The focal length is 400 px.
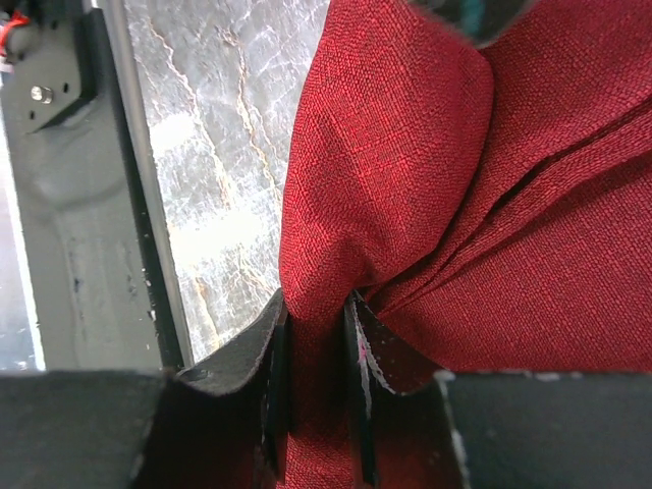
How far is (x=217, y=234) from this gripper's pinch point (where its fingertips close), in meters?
0.069

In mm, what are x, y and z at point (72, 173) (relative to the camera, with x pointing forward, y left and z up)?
(243, 155, 44)

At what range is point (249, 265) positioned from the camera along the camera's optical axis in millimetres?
182

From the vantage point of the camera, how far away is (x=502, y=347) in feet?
0.417

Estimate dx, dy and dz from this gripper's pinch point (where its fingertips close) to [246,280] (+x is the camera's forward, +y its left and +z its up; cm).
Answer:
(3.4, 3.4, 0.5)

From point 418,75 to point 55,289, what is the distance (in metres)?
0.260

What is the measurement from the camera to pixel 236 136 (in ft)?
0.599

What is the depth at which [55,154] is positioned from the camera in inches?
9.87

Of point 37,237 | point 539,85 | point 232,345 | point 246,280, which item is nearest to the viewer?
point 232,345

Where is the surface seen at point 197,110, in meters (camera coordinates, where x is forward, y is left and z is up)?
(0.194, 0.062, 0.066)

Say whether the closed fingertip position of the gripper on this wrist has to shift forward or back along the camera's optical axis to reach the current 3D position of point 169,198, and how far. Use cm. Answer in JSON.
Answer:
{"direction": "forward", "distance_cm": 5.7}

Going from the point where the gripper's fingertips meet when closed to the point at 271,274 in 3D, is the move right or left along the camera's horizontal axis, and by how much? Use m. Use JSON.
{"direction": "left", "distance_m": 0.021}

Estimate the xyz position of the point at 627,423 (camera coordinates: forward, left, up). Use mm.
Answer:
(32, -24, -14)

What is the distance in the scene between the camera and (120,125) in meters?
0.224

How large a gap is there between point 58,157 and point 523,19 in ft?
0.865

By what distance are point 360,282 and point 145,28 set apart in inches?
7.41

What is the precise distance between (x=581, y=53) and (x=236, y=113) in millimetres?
133

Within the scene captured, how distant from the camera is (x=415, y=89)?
10.5 cm

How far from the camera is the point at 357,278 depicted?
12.2cm

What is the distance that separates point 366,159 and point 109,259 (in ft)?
0.598

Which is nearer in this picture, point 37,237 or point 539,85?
point 539,85

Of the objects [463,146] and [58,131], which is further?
[58,131]

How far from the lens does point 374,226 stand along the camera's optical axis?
11.8cm

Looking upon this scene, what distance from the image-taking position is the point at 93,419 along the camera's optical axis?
3.2cm

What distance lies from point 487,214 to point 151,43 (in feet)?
0.632

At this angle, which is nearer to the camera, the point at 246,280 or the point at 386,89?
the point at 386,89

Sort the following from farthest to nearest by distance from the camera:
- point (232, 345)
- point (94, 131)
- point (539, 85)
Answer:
point (94, 131) → point (539, 85) → point (232, 345)
